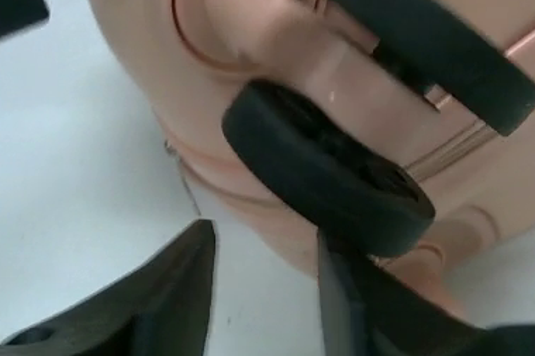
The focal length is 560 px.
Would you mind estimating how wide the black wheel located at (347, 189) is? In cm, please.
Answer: Roughly 2.0 centimetres.
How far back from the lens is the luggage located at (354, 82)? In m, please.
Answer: I'd say 0.116 metres.
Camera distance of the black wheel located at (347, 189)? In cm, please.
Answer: 11.3 centimetres from the camera.
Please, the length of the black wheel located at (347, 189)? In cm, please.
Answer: 5.1 centimetres.
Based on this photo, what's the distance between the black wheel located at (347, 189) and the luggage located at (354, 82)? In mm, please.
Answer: roughly 22 millimetres
